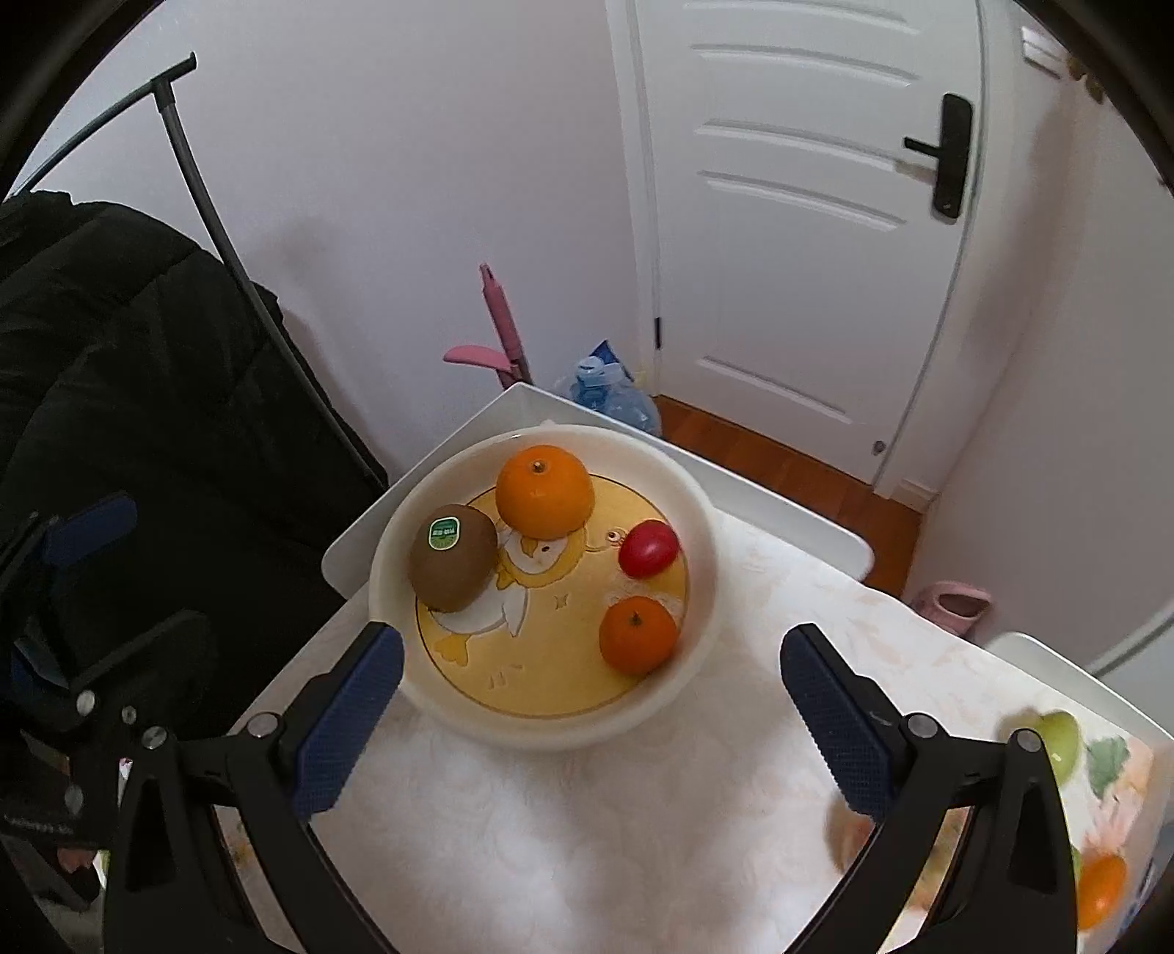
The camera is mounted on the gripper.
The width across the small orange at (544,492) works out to 5.6 cm.
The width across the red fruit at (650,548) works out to 3.4 cm.
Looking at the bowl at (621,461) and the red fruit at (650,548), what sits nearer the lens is the red fruit.
